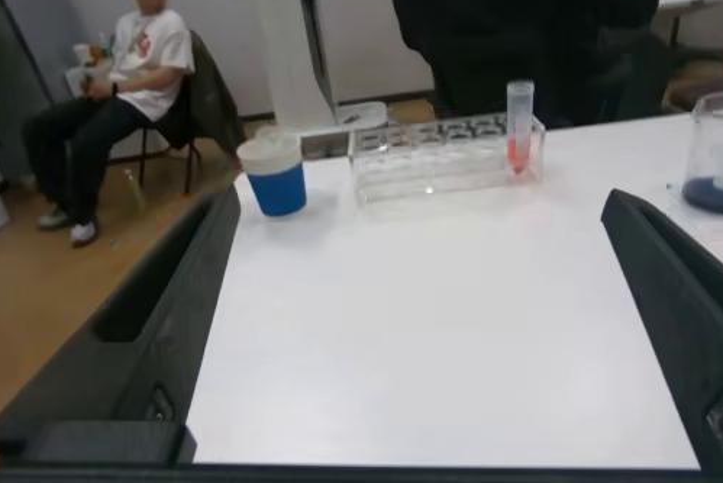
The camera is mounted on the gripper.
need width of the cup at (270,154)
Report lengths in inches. Something like 2.5 in.
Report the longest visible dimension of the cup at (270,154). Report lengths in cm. It measures roughly 10.1 cm.
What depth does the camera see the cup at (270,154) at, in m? I'd estimate 0.589 m.
